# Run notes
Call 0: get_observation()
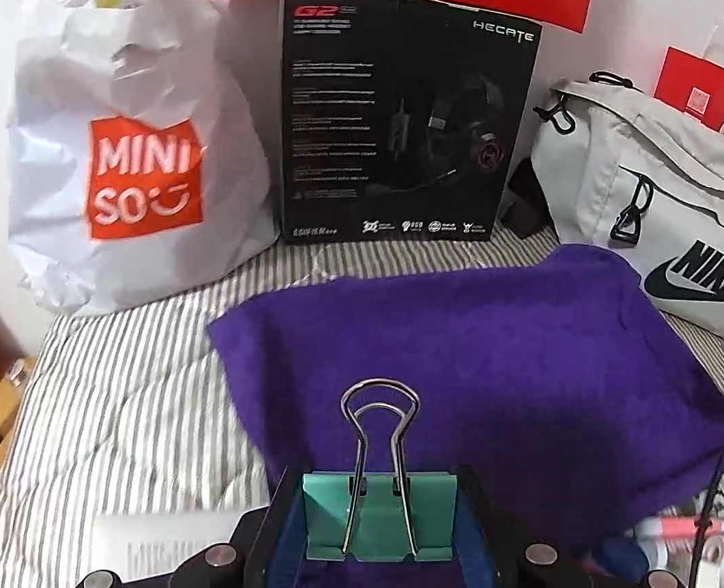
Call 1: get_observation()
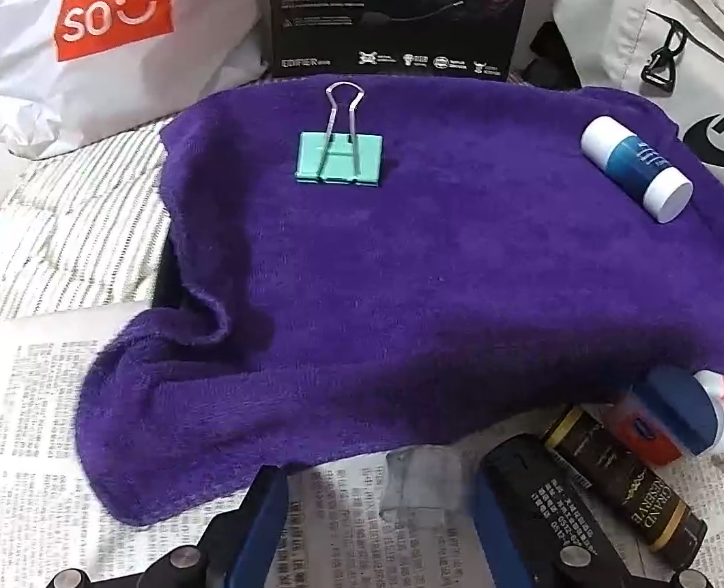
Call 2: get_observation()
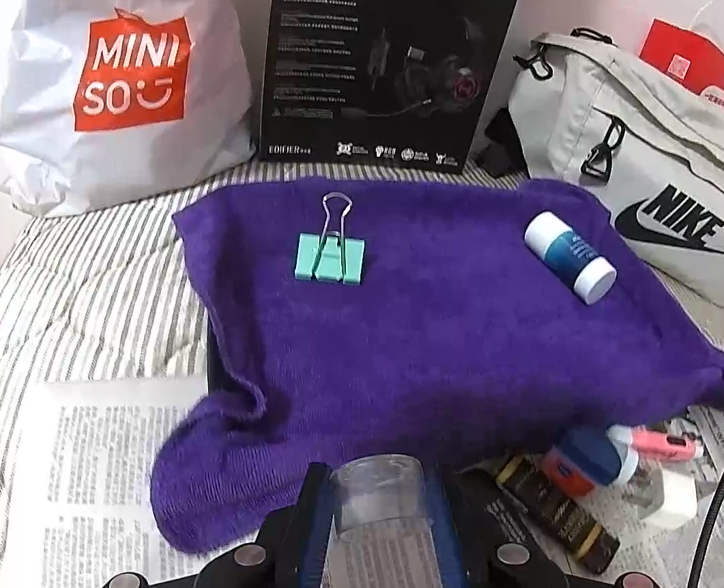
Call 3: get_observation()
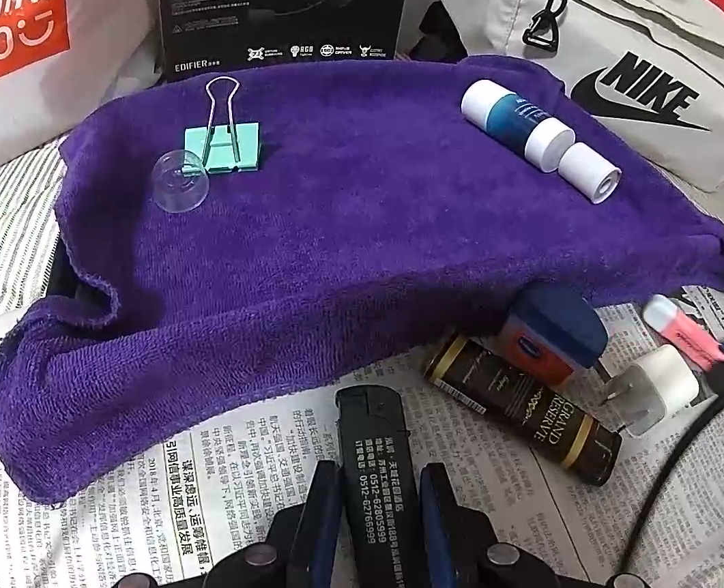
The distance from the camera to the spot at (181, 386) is 4.4 in.
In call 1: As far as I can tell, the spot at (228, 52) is 11.1 in from the camera.
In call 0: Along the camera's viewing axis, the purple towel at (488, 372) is 11.0 in out.
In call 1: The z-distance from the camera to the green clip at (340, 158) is 8.1 in.
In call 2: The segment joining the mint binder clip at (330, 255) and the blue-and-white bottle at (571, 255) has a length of 7.0 in.
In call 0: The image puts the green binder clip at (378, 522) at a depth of 3.8 in.
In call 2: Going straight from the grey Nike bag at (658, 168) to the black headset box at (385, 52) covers 10.8 in.
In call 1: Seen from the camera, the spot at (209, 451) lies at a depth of 4.0 in.
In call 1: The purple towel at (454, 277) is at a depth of 6.7 in.
